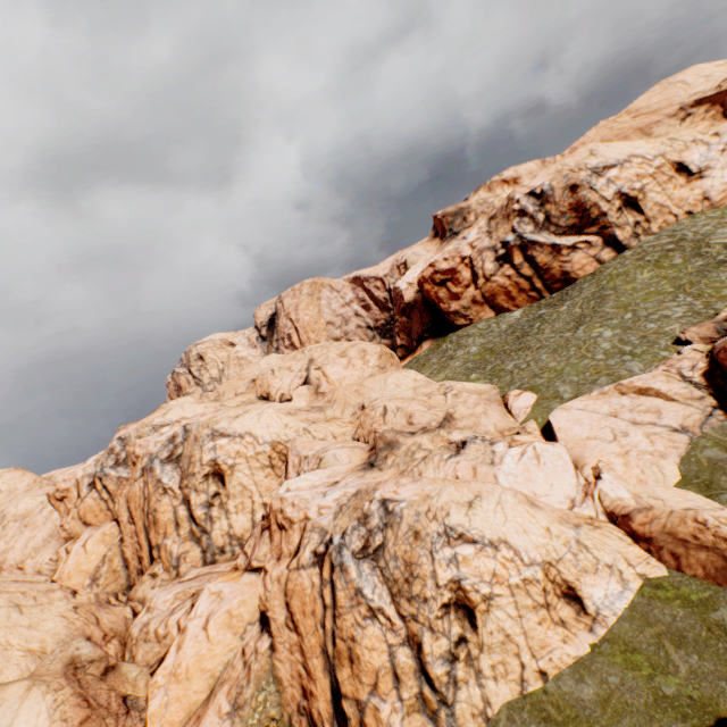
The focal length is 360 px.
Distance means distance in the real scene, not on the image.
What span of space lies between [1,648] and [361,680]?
18.9 metres

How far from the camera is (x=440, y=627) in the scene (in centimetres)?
1388

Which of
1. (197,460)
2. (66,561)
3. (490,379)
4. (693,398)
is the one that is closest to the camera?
(693,398)

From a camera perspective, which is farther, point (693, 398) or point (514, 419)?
point (514, 419)

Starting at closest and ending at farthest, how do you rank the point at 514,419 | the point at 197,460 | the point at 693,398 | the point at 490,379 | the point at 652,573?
the point at 652,573, the point at 693,398, the point at 514,419, the point at 197,460, the point at 490,379

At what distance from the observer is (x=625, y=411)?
2269 centimetres

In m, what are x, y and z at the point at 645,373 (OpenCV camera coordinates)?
(18.39, 0.63, 23.69)

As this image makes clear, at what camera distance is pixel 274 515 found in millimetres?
21812

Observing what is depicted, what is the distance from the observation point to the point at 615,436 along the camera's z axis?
21484 millimetres

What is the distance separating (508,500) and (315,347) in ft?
145

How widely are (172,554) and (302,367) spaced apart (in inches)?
1094

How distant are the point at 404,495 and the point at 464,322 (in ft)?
130

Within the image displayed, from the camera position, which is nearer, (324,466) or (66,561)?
(324,466)

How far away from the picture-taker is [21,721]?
14375 mm

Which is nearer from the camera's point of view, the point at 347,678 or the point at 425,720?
the point at 425,720

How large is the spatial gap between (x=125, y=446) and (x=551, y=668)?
5081cm

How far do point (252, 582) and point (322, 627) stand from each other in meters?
8.50

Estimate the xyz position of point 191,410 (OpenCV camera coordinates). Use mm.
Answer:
(-23953, 6561, 50594)

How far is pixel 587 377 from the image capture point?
27719 millimetres

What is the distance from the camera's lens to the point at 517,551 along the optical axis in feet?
48.7

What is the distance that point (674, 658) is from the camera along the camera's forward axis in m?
12.0

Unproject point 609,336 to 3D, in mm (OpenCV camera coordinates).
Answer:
(20762, -2254, 30688)

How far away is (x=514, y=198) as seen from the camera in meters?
48.9
